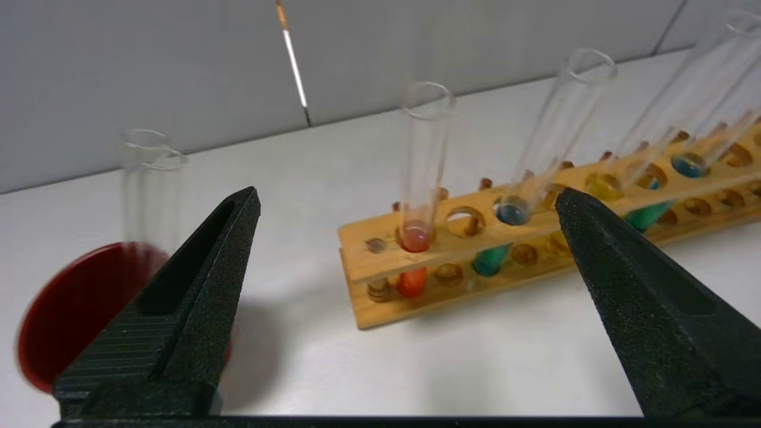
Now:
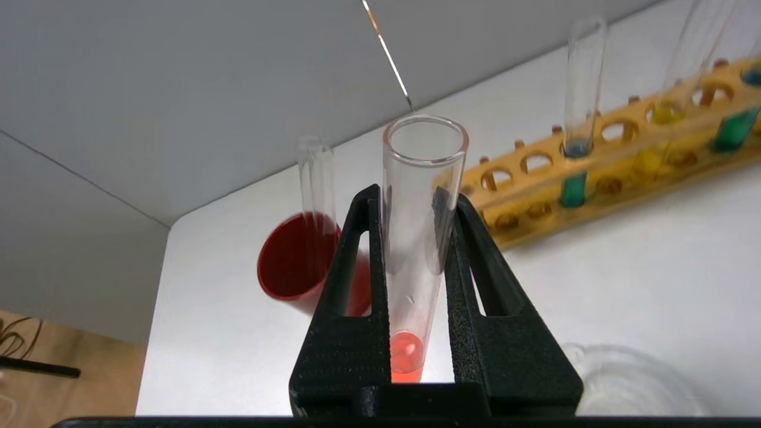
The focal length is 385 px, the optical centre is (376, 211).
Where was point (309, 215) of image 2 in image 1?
[132, 247]
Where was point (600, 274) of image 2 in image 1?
[510, 360]
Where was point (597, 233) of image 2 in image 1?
[508, 308]
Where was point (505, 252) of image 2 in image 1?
[404, 321]
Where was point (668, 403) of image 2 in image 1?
out of view
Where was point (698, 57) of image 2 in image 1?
[661, 133]
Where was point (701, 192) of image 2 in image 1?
hidden
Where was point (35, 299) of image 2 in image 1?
out of view
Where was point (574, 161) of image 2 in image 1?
[509, 227]
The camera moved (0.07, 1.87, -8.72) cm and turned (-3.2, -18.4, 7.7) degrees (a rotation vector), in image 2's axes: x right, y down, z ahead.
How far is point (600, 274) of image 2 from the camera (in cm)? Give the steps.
Match in image 1: (510, 360)
Lens distortion: small
Without the rotation = (510, 360) rotated by (3.2, 18.4, -7.7) degrees = (690, 331)
Disparity in x = 690 - 600 = 90 px
Pixels from centre = 690 - 376 = 314 px
Depth = (focal length × move right - pixels from centre × move ahead) / disparity = (385 × 0.07 - 314 × (-8.72)) / 90 = (26.95 - (-2738.08)) / 90 = 2765.03 / 90 = 30.7 cm
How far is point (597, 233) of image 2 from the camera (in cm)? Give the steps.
Match in image 1: (508, 308)
Lens distortion: small
Without the rotation = (508, 308) rotated by (3.2, 18.4, -7.7) degrees = (680, 271)
Disparity in x = 680 - 597 = 83 px
Pixels from centre = 680 - 376 = 304 px
Depth = (focal length × move right - pixels from centre × move ahead) / disparity = (385 × 0.07 - 304 × (-8.72)) / 83 = (26.95 - (-2650.88)) / 83 = 2677.83 / 83 = 32.3 cm
